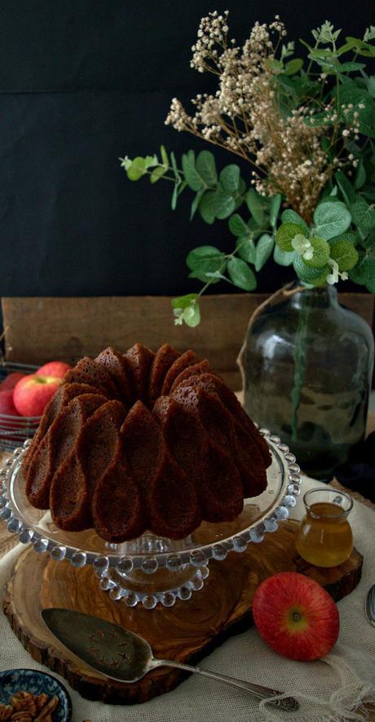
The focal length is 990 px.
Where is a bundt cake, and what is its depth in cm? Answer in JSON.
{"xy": [144, 446], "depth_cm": 87.7}
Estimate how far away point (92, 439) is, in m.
0.882
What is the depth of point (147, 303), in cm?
149.6
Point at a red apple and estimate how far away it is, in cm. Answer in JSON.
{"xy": [296, 616], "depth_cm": 88.3}
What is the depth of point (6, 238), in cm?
147.5
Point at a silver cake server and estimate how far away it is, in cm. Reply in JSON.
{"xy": [129, 653], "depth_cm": 85.0}
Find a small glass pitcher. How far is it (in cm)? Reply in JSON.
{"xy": [325, 527], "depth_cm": 95.8}
